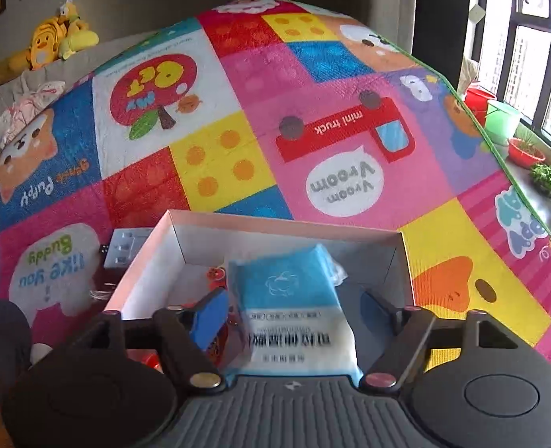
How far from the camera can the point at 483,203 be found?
0.308 meters

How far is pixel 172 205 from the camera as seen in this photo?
1.039ft

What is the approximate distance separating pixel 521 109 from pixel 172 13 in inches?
109.79

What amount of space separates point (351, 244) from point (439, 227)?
148 millimetres

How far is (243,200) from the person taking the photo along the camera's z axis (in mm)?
318

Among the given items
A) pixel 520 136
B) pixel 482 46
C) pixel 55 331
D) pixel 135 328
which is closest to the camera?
pixel 135 328

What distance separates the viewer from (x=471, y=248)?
0.283 meters

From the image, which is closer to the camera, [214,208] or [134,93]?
[214,208]

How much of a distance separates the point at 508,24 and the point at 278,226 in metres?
3.287

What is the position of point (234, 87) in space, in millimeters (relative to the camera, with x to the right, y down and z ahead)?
(-53, -171, 343)

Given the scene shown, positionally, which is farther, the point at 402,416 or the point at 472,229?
the point at 472,229

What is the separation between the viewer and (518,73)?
1787mm

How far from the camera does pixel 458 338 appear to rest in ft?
0.237

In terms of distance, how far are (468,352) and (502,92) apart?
3262 mm

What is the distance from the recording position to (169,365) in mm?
64

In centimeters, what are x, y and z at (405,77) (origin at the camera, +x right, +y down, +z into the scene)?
(17.7, -20.3, 34.5)

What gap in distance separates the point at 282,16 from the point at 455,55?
2.175 ft

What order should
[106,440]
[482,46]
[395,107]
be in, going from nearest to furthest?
[106,440]
[395,107]
[482,46]

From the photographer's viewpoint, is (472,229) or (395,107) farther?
(395,107)

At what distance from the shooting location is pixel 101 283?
0.265m

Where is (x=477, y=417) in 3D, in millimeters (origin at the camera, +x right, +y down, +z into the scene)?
(38, 37, 37)

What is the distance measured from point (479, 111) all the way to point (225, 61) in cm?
242.0

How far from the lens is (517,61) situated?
1.760 m
